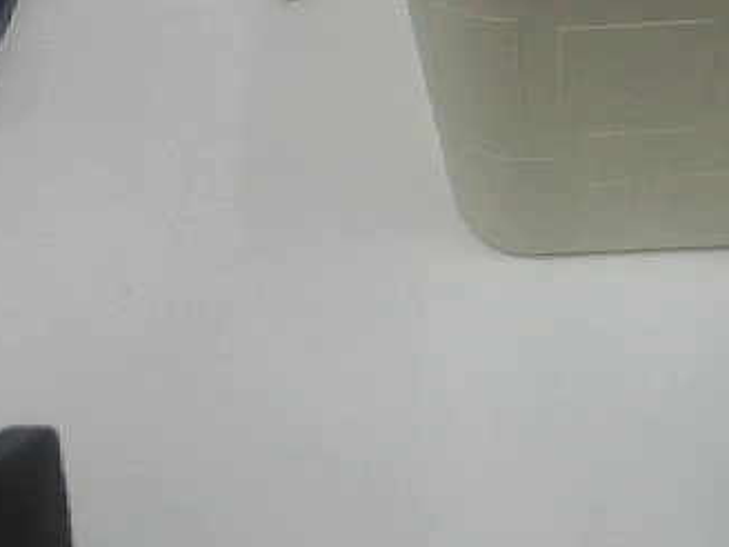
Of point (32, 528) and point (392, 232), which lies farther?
point (392, 232)

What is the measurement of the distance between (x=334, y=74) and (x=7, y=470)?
1.333 feet

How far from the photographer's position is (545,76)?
333 millimetres

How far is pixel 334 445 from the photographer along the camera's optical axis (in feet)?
1.295

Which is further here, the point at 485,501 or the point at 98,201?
the point at 98,201

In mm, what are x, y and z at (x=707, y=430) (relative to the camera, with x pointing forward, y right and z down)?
(376, 118, 54)

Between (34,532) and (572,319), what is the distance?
31.4 cm

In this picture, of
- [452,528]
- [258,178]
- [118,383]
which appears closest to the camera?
[452,528]

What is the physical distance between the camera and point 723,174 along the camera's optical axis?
37.2 cm

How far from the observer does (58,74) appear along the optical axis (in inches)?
20.67

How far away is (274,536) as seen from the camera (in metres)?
0.379

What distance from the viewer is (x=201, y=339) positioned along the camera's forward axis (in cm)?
42.9

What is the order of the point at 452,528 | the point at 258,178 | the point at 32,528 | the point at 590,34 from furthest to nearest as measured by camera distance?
the point at 258,178, the point at 452,528, the point at 590,34, the point at 32,528

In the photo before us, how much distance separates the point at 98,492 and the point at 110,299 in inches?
3.18

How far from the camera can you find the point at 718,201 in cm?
38.7

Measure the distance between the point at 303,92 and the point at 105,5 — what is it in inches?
4.74

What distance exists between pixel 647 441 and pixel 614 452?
12mm

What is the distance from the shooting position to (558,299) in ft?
1.362

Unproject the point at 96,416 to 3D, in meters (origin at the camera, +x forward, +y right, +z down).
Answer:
(0.416, -0.095, 0.051)

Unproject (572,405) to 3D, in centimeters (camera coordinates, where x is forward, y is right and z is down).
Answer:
(38.9, 7.3, 4.7)

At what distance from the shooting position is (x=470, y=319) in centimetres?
41.6

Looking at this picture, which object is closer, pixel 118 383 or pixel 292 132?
pixel 118 383

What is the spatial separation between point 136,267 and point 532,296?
157 millimetres
